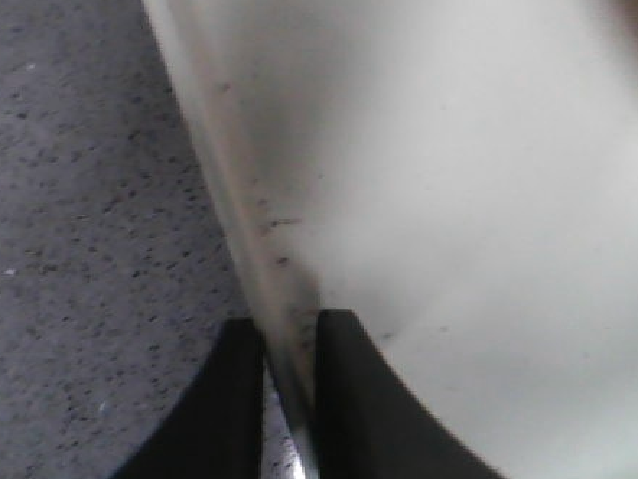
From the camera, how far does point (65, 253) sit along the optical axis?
0.28 m

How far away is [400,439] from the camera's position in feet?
0.27

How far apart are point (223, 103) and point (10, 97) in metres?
0.18

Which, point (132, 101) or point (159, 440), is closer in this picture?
point (159, 440)

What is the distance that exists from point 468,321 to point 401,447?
61mm

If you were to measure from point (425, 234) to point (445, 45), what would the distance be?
0.04m

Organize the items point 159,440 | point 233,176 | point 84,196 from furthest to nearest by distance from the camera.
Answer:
point 84,196 → point 233,176 → point 159,440

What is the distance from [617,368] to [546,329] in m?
0.02

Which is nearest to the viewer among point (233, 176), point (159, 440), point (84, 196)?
point (159, 440)

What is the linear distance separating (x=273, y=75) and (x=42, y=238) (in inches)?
7.14

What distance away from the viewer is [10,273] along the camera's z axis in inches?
10.77

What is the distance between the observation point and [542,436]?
0.478ft

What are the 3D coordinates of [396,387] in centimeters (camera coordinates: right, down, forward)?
(1.0, 1.9, 9.4)

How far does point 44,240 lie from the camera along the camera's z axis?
0.899ft

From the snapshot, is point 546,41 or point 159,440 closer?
point 159,440

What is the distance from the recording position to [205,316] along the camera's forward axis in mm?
280

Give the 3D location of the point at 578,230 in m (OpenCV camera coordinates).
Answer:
(0.049, -0.002, 0.139)

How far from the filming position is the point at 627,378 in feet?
0.48

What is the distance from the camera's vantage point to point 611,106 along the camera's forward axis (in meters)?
0.14

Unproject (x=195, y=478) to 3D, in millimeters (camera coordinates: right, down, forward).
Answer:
(-12, 23, 72)

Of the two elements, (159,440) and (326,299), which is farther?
(326,299)

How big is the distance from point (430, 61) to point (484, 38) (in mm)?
11

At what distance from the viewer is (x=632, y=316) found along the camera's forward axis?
0.14 meters
